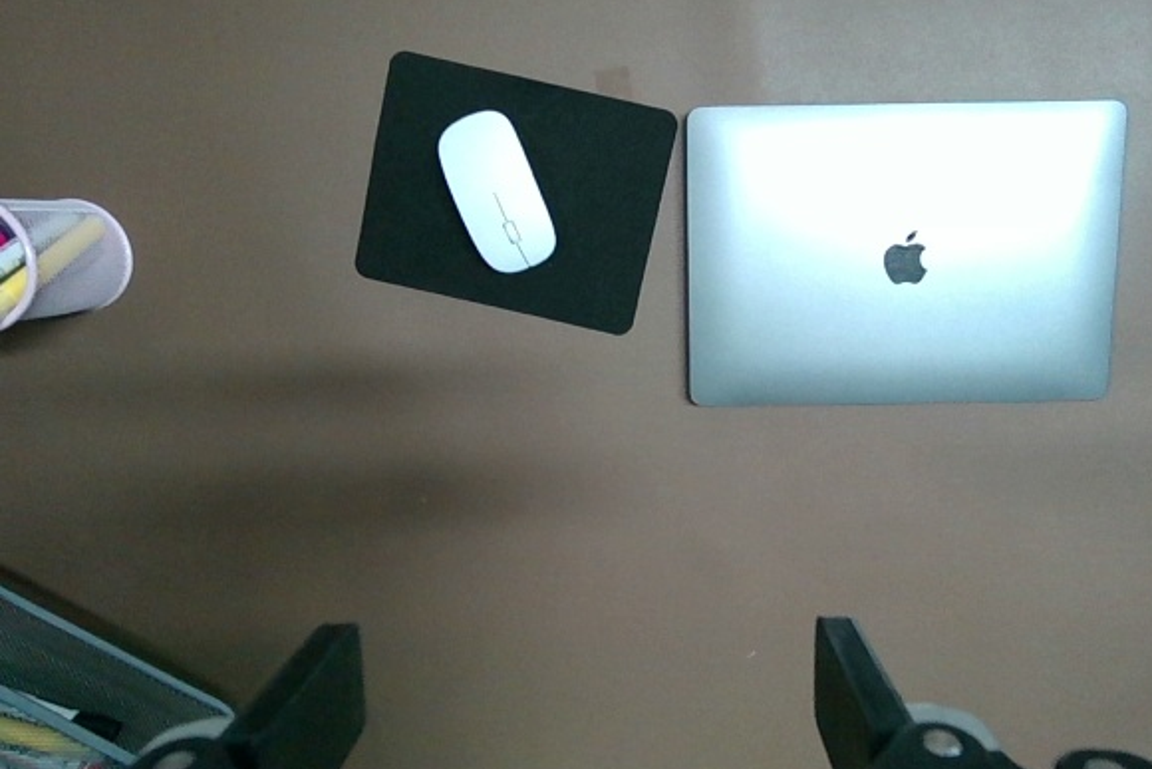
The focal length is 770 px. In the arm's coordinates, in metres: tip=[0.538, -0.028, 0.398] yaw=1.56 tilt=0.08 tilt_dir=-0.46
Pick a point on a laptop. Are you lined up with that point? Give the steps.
Laptop: at (916, 253)
Going straight down, the gripper lands at: (647, 342)
Error right in the image ≈ 0.190 m
Error up in the image ≈ 0.061 m
Image right, in the arm's axes = (cos(yaw), sin(yaw)) = (cos(1.56), sin(1.56)) = (0.011, 1.000)
Image up, in the arm's axes = (-sin(yaw), cos(yaw)) = (-1.000, 0.011)
Move = error right × image right + error up × image up = 0.190 × (0.011, 1.000) + 0.061 × (-1.000, 0.011) = (-0.059, 0.191) m
New position = tip + move = (0.538, -0.028) + (-0.059, 0.191) = (0.479, 0.163) m
Length of the move = √((-0.059)² + 0.191²) = 0.200 m
Lined up (within 0.02 m)? 0.200 ≥ 0.02, so no
